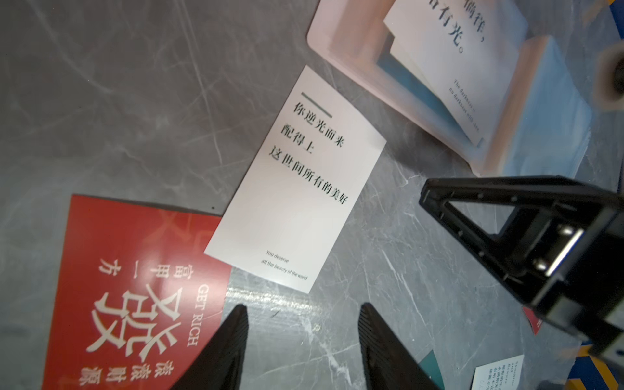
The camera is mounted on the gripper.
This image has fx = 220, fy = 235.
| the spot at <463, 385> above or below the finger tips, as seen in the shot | below |
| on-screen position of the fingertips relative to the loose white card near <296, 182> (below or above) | below |
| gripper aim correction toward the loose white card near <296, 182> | left 7 millimeters; up 19 millimeters |
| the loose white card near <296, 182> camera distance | 166 millimeters |
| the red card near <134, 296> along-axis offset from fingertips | 32 millimeters |
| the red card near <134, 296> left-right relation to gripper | left |
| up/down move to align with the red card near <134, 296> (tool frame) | down 28 millimeters |
